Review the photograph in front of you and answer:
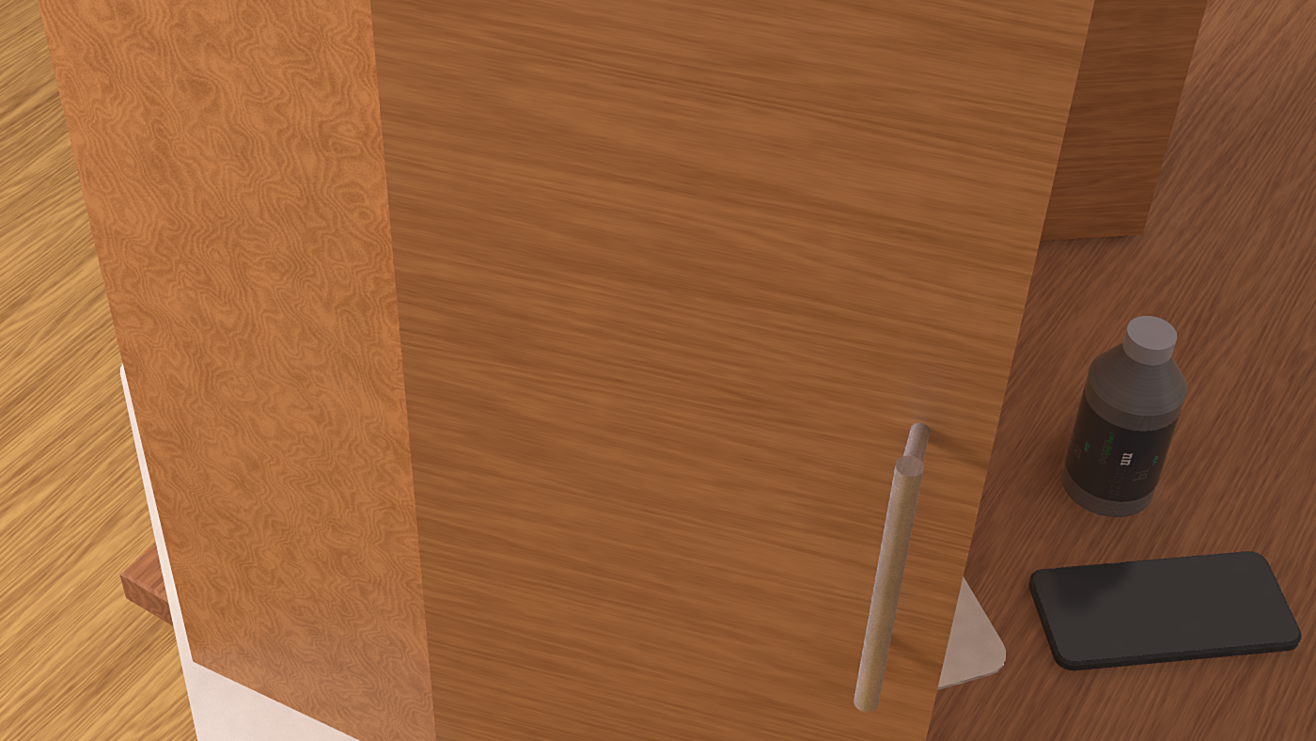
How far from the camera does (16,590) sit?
2.190m

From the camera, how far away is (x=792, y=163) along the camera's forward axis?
2.211ft

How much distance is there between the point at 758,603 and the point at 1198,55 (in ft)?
3.024

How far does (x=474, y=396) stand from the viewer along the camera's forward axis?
2.650 feet

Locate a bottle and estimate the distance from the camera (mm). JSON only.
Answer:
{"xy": [1125, 421], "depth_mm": 1150}

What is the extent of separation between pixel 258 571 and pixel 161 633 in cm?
122.4

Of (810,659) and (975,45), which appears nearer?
(975,45)

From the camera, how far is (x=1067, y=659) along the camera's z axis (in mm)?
1116

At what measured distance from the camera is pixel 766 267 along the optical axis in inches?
28.00

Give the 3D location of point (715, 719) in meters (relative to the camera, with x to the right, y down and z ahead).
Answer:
(0.028, 0.171, 0.919)

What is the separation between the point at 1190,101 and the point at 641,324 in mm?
925

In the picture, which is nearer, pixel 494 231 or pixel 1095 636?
pixel 494 231

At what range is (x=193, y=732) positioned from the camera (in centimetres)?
205.8

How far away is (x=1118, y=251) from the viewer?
1.398 meters

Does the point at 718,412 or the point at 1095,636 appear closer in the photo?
the point at 718,412

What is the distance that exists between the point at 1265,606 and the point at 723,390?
537 mm

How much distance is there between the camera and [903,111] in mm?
645

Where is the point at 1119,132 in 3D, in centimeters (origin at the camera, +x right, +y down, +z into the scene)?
(32.7, -16.9, 133.1)
